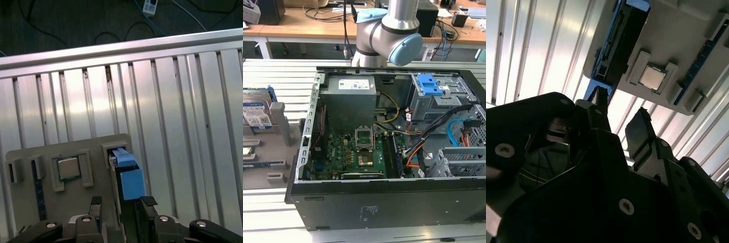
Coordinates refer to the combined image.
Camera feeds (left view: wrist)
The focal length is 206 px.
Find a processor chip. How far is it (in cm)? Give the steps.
Position in the image: (68, 167)
Opposite edges: (58, 170), (78, 166)
Apparent size = sqrt((78 - 58)^2 + (170 - 166)^2) = 20 px
True size: about 3.3 cm
Depth = focal length * true size / apparent size = 206 * 3.3 / 20 = 34.0 cm
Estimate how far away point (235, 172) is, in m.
0.36
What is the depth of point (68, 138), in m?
0.35
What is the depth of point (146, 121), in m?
0.35
